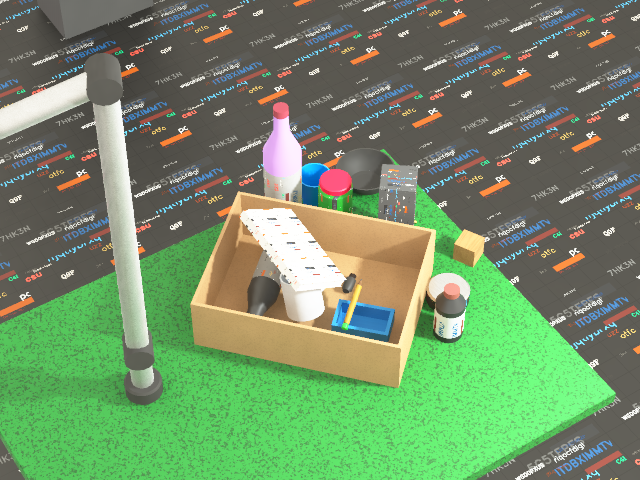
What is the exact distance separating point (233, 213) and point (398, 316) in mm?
380

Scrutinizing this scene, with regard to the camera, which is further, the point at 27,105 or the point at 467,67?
the point at 467,67

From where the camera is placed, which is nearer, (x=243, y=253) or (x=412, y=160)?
(x=243, y=253)

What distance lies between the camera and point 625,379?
397.5cm

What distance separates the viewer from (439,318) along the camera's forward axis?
2.850m

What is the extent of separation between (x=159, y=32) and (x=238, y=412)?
2381 millimetres

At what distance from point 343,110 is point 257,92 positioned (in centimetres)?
28.0

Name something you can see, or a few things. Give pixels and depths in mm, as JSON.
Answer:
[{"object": "bottle", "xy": [282, 159], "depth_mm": 2949}, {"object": "block", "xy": [468, 248], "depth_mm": 2993}]

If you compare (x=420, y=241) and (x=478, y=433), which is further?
(x=420, y=241)

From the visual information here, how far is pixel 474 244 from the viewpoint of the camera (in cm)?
300.0

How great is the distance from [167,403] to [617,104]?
2351 mm

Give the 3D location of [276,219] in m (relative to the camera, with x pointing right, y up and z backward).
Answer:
(-0.083, 0.039, -2.892)

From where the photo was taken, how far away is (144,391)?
2.773 meters

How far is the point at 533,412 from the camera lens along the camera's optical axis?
278.3 cm

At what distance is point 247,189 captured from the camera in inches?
174.86

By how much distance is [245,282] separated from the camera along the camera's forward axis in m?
2.990

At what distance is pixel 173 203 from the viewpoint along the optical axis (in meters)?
4.404

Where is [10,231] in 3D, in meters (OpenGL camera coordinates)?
(-0.886, 0.024, -4.331)
